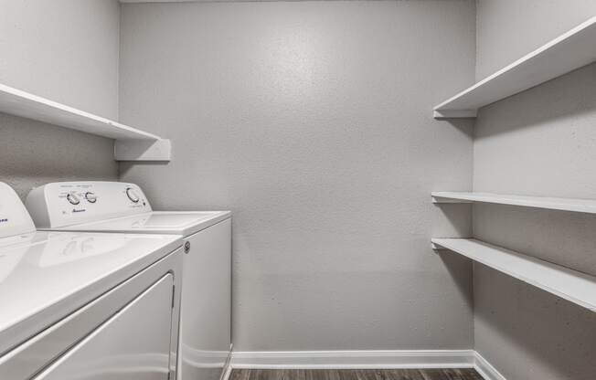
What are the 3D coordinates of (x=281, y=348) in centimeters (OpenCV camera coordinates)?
(-10, 93, 167)

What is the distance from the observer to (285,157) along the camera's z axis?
168cm

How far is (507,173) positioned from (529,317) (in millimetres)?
672

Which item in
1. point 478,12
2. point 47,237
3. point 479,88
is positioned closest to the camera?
point 47,237

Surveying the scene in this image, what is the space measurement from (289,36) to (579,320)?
6.22 feet

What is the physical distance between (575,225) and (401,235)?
76 centimetres

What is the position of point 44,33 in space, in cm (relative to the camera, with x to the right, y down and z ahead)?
(-108, -67, 121)

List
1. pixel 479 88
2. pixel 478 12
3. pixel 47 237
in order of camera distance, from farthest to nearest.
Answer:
pixel 478 12
pixel 479 88
pixel 47 237

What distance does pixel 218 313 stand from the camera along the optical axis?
1356 millimetres

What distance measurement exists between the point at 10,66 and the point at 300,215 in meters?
1.40

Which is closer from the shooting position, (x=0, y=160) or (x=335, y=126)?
(x=0, y=160)

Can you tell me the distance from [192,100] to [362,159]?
107cm

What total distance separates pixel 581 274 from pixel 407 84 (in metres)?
1.20

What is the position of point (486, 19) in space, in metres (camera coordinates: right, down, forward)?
(1.05, -0.95, 1.58)

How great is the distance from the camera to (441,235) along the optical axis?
168 cm

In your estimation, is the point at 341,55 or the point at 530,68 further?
the point at 341,55

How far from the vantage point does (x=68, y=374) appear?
1.46 feet

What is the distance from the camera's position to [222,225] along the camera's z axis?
1.44 m

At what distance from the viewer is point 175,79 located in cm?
169

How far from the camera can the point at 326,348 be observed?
166 cm

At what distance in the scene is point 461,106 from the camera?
159 cm

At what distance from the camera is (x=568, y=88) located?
1099mm

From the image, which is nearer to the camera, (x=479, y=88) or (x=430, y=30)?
(x=479, y=88)
